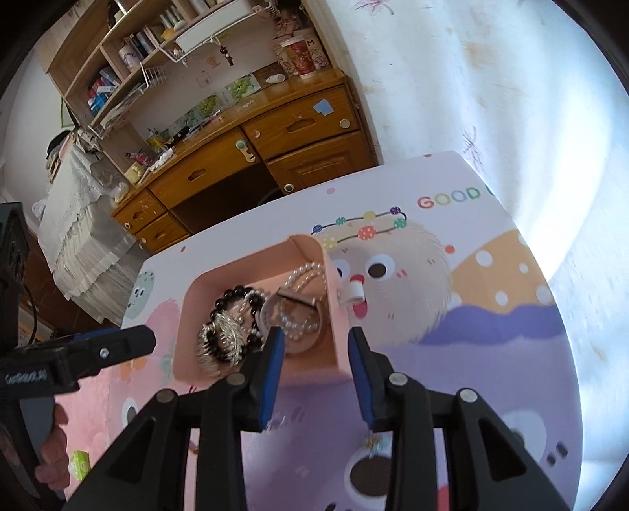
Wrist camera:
Which is the more faraway one, the surface at (387, 250) or the small white clip at (355, 293)?
A) the surface at (387, 250) B) the small white clip at (355, 293)
Answer:
A
The surface at (417, 85): more than 10 cm from the lens or not?
A) No B) Yes
Answer:
B
Estimate how far from the lens the surface at (141, 112) is.
A) 149.2 cm B) 87.9 cm
Answer:
B
Where along the depth axis is the surface at (251, 193), counting from the camera?
A) 71.2 cm B) 122.9 cm
Answer:
B
